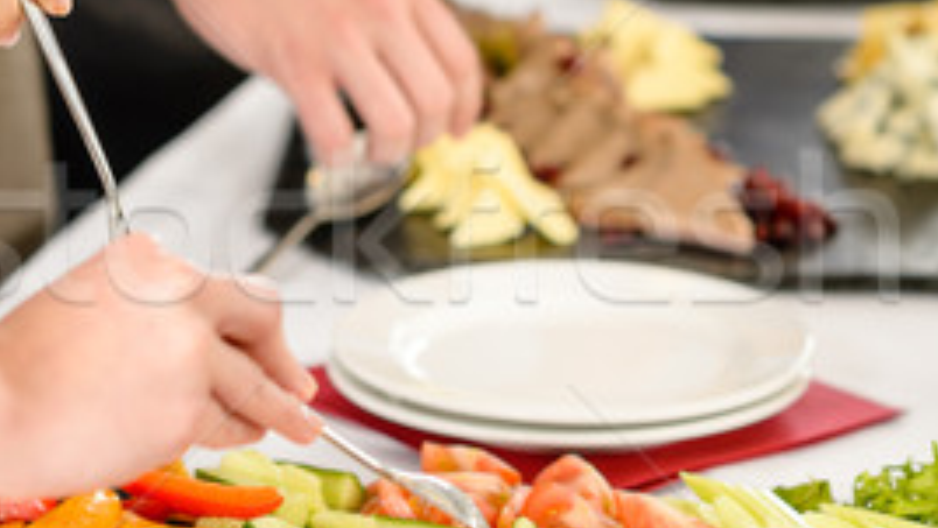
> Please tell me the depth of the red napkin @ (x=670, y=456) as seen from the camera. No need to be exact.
1.6 m.
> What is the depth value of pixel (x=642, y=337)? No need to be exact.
1.7 m.
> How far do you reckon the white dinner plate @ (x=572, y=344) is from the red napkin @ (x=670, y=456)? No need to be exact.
0.1 m.
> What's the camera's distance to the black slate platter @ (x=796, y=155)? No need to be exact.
2.0 m.
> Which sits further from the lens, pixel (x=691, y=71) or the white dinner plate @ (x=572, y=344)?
Pixel (x=691, y=71).
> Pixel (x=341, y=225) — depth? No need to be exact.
1.9 m.
